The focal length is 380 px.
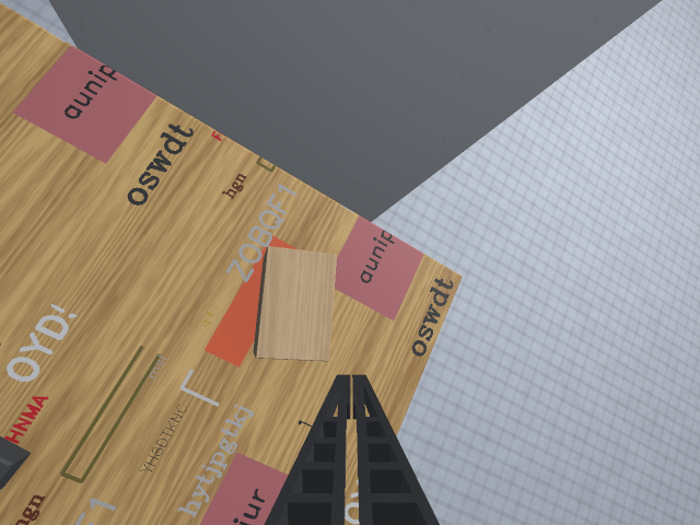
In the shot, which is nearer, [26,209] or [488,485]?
[26,209]

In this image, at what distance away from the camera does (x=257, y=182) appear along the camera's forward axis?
26.5 centimetres

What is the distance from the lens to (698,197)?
1.80 meters

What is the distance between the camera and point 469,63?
0.38 meters

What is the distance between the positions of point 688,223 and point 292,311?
87.46 inches

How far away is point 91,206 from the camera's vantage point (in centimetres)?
23.4

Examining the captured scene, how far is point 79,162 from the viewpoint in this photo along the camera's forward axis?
23.6 centimetres

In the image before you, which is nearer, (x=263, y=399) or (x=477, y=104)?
(x=263, y=399)

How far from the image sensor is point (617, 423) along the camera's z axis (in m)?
1.48

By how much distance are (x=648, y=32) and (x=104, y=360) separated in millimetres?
2598

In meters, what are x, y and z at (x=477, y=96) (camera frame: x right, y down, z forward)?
(0.137, -0.178, 0.409)

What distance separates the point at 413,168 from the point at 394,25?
23.4 cm

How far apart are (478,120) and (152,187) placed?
35.6 centimetres

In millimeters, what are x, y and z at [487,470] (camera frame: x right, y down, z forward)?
(468, 711, 1298)

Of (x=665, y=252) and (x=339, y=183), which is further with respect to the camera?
(x=665, y=252)

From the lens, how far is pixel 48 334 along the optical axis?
0.716ft

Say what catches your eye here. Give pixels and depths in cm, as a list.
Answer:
- block [295,305]: 21.5 cm

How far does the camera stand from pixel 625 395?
1505 millimetres
